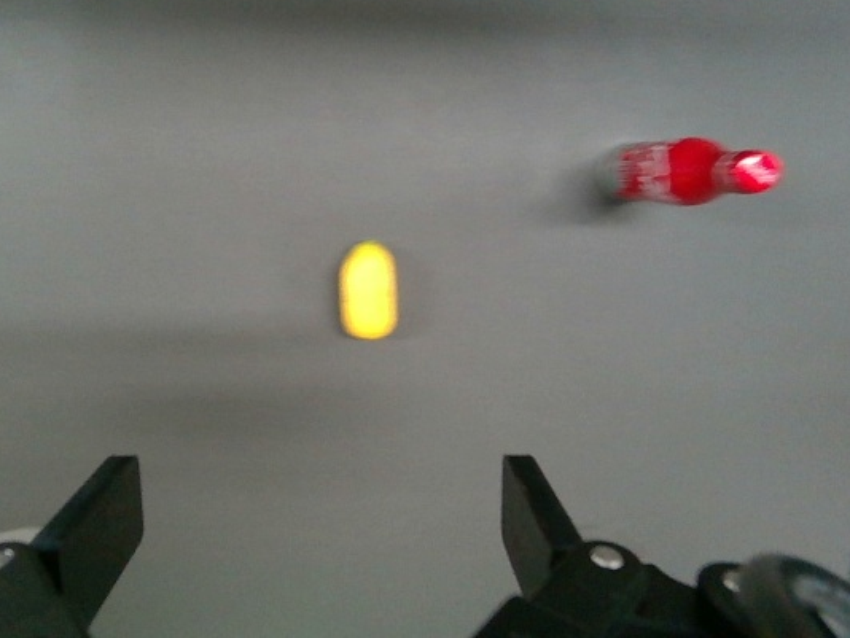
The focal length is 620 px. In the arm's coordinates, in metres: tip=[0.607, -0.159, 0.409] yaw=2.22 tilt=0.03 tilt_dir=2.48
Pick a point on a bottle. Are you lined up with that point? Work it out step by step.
Bottle: pixel (683, 172)
Where the gripper would land: (332, 261)
Offset right in the image: about 0.252 m
Offset up in the image: about 0.075 m
Image right, in the arm's axes = (cos(yaw), sin(yaw)) = (cos(2.22), sin(2.22)) = (-0.605, 0.797)
Image up, in the arm's axes = (-sin(yaw), cos(yaw)) = (-0.797, -0.605)
Move = offset right * image right + offset up * image up = 0.252 * (-0.605, 0.797) + 0.075 * (-0.797, -0.605) = (-0.212, 0.155) m
New position = tip + move = (0.607, -0.159) + (-0.212, 0.155) = (0.395, -0.004) m
Length of the move = sqrt((-0.212)^2 + 0.155^2) = 0.263 m
Lined up (within 0.02 m)? 0.263 >= 0.02, so no
